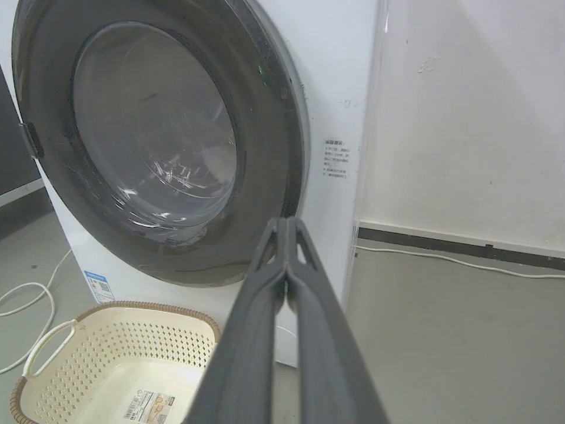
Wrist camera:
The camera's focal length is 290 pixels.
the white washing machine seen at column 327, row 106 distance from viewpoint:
12.7 inches
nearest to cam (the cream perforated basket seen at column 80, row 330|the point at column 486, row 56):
the cream perforated basket seen at column 80, row 330
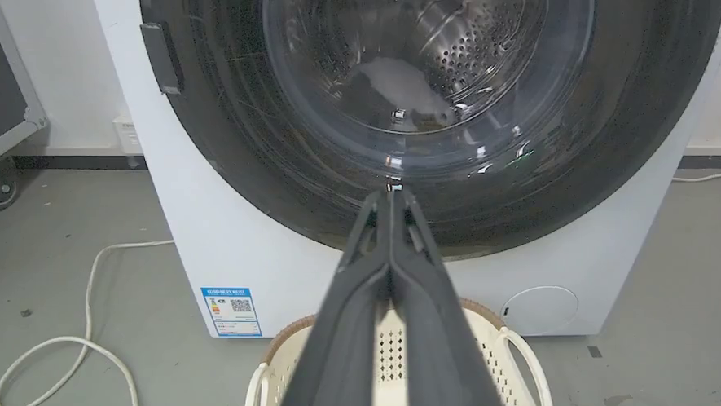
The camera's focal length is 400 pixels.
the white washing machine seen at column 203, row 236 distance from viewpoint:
20.6 inches
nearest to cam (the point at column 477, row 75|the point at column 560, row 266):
the point at column 477, row 75
